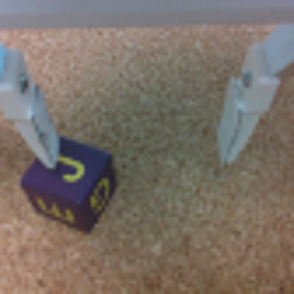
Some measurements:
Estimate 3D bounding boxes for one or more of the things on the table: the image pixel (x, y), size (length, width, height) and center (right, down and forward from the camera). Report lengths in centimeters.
- purple letter cube: [82, 183], [3.6, 3.4, 3.5], [-4.0, 2.2, 20.3] cm

